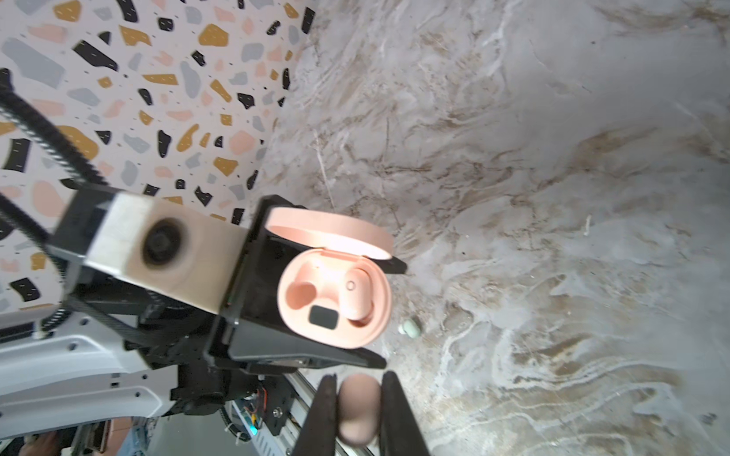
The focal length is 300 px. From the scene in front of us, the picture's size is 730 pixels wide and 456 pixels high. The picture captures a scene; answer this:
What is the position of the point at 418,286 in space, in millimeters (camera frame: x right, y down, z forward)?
(66, 67, 369)

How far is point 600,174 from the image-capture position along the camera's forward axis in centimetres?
28.0

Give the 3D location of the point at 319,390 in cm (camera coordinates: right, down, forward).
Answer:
(-1.3, 4.2, 8.3)

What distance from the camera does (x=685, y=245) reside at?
9.31 inches

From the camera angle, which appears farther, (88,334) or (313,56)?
(313,56)

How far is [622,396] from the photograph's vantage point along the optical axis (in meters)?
0.241

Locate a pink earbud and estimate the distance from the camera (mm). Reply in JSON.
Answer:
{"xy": [357, 410], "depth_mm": 84}

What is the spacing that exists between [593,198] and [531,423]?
20.0cm

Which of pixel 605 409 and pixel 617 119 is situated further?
pixel 617 119

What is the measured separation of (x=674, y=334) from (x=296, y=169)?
54.5cm

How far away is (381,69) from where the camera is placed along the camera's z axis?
1.631ft

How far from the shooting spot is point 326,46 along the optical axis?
622 millimetres

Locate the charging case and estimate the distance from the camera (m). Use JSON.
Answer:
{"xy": [334, 299], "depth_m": 0.143}

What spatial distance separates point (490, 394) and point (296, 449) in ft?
0.951

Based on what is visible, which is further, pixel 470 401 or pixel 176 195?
pixel 176 195

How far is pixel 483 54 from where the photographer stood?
1.254ft

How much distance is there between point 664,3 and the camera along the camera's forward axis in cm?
27.7

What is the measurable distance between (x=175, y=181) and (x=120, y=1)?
30.9 centimetres

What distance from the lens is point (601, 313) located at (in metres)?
0.259

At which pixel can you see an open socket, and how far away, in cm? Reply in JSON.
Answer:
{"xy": [301, 295], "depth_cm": 15.1}
